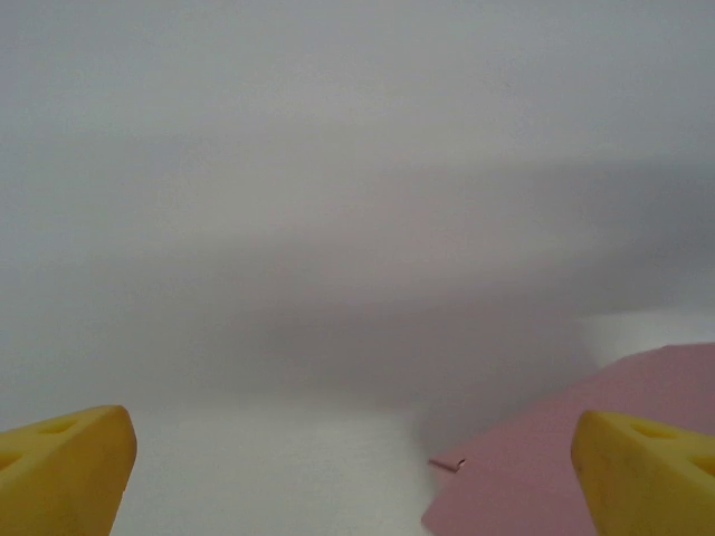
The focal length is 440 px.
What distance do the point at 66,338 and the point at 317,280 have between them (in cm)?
16.3

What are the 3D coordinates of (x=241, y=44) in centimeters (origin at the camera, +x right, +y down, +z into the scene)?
(-10.3, -20.6, 40.0)

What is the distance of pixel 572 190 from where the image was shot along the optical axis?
0.368 metres

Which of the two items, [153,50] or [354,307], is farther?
[153,50]

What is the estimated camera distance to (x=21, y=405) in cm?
25.4

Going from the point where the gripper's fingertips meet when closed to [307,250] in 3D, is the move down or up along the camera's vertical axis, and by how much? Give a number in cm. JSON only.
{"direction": "up", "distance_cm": 4.7}

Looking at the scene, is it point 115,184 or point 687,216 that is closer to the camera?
point 115,184

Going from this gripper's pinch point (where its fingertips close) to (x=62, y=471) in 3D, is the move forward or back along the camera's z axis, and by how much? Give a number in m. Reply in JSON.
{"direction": "back", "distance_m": 0.022}

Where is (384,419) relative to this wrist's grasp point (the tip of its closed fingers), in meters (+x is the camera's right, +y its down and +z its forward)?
(0.018, 0.059, 0.179)

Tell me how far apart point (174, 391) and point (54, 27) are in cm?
34.8

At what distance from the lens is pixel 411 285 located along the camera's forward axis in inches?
12.34

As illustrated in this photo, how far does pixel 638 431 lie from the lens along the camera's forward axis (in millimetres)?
80

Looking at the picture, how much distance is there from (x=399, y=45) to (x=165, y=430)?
15.19 inches

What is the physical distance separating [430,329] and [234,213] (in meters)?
0.165

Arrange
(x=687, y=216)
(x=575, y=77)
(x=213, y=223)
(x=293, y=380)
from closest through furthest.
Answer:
(x=293, y=380), (x=213, y=223), (x=687, y=216), (x=575, y=77)

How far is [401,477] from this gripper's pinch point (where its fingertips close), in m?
0.190

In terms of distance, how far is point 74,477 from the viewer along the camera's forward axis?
0.075m

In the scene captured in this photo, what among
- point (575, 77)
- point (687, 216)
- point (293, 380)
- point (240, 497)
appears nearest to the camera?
point (240, 497)

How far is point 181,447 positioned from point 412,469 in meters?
0.137

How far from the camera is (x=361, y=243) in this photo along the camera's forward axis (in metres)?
0.324

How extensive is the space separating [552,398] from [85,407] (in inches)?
11.52

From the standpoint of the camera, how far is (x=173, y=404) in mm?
263

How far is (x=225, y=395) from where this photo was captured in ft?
0.880

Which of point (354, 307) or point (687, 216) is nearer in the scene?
point (354, 307)

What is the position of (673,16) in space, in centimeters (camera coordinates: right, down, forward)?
(36.2, -28.5, 49.2)

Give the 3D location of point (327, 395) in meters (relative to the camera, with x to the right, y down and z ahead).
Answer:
(-0.016, 0.080, 0.274)

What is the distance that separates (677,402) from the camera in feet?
0.966
